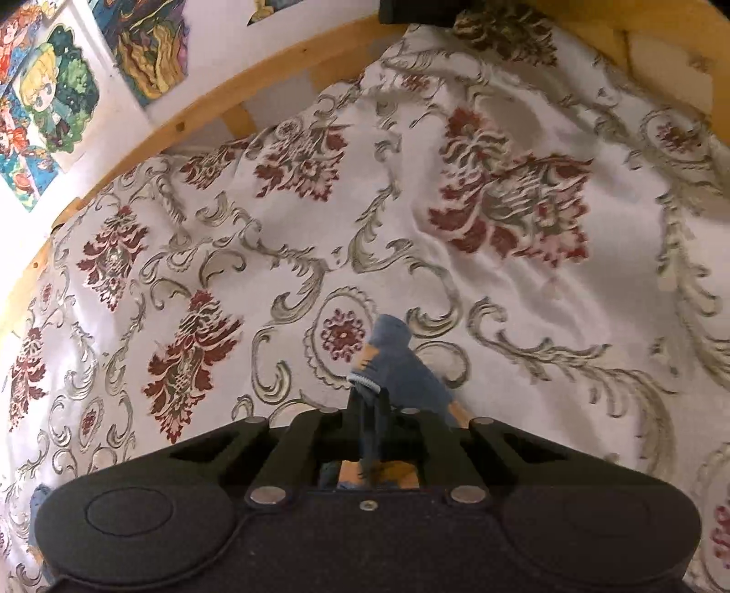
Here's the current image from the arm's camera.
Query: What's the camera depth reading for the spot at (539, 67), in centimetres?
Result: 29
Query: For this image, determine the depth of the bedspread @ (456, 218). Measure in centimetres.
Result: 26
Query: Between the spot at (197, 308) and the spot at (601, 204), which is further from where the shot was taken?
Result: spot at (197, 308)
